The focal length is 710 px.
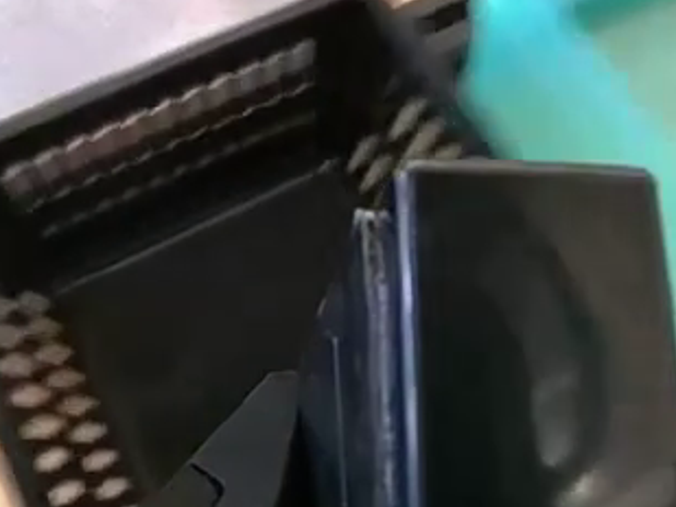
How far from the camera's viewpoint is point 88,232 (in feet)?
0.566

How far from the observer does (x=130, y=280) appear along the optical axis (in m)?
0.181

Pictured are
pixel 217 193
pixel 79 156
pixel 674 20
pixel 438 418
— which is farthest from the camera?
pixel 674 20

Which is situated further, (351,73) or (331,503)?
(351,73)

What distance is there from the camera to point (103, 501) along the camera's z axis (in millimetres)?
143

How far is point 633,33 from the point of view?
0.223m

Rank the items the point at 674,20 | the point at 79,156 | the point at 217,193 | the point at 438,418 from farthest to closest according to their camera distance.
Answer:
the point at 674,20
the point at 217,193
the point at 79,156
the point at 438,418

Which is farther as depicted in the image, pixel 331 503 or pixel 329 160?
pixel 329 160

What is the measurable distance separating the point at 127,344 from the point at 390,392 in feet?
0.451

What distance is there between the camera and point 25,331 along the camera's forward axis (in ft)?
0.490

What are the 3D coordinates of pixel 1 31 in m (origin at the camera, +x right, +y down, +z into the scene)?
(-0.380, -0.250, 0.783)

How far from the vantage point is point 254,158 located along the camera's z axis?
18.4cm

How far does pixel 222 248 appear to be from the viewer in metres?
0.187

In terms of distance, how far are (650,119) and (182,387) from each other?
152mm

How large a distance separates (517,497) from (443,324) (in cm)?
1.3

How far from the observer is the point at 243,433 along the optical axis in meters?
0.082

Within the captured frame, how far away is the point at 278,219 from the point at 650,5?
133 millimetres

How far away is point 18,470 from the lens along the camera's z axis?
0.116 metres

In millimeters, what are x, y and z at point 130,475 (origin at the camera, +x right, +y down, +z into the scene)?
(-50, 53, 163)

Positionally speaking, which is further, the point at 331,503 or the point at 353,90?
the point at 353,90

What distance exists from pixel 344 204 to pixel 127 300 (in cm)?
6.3

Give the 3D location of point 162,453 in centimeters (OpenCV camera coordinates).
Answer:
(-4.3, 4.9, 16.7)
